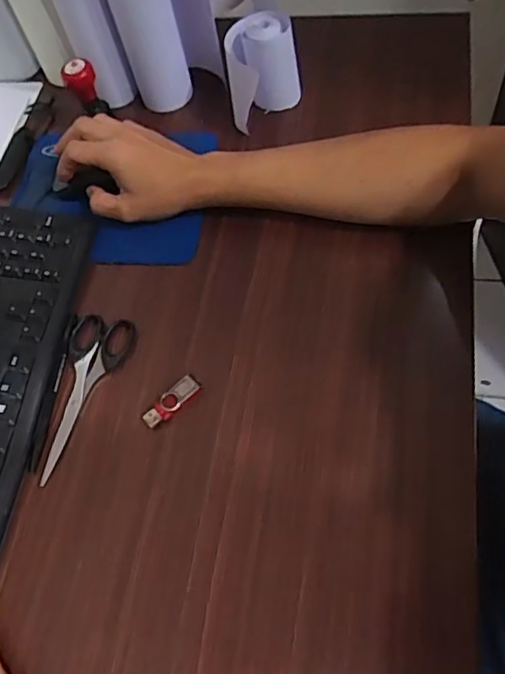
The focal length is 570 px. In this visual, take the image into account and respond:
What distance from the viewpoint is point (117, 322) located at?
1.698 ft

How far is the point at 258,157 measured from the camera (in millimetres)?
544

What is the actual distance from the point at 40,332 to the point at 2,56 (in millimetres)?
413

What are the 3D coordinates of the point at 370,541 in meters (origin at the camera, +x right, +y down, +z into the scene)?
(0.085, 0.147, 0.407)

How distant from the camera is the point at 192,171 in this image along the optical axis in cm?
54.4

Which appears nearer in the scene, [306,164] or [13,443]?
[13,443]

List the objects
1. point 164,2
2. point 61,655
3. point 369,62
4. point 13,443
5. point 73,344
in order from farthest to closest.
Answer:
point 369,62 > point 164,2 > point 73,344 > point 13,443 > point 61,655

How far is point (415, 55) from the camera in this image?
70.3 centimetres

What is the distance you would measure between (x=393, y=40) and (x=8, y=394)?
596 millimetres

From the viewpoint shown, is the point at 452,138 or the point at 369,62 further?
the point at 369,62

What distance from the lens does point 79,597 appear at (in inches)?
16.19

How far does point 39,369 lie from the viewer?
1.632 ft

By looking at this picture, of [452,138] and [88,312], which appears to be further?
[88,312]

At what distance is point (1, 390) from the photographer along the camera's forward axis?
481mm

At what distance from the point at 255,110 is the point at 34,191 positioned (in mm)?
265

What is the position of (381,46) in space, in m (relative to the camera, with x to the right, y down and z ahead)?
(0.158, -0.355, 0.697)

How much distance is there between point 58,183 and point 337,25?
390mm

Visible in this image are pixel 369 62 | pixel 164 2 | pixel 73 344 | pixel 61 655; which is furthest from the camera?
pixel 369 62

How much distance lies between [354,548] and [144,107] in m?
0.55

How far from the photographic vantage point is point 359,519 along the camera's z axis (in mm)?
405

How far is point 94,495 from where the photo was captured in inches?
17.64

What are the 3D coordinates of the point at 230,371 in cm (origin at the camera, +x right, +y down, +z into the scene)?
(-1.8, 2.9, 47.5)

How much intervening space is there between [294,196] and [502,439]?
33.5cm
